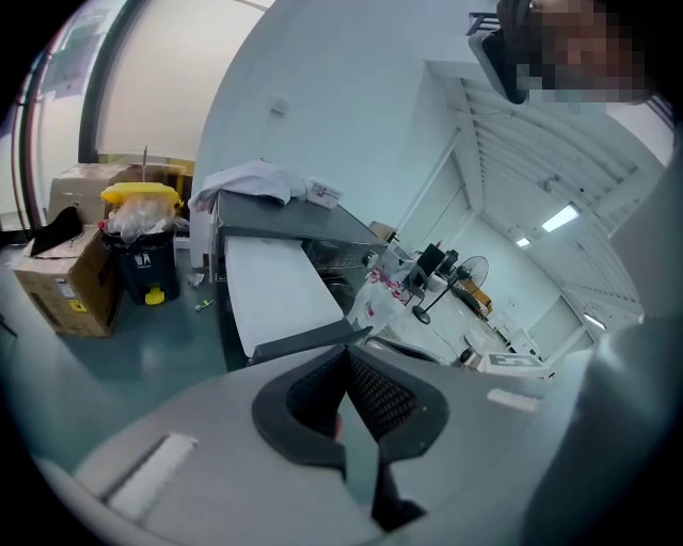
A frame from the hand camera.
Measured from the camera, the closer of the washing machine at [272, 282] and the crumpled cloth at [252, 181] is the washing machine.
From the lens, the surface at [445, 327] is about 2703mm away.
The range from the camera to the surface at [408, 215] is 2079mm.
The surface at [366, 271] is at a depth of 649mm.
Along the camera's viewing axis, the surface at [449, 342] is 2382mm out.
The range from the camera to the surface at [232, 227] is 258mm.
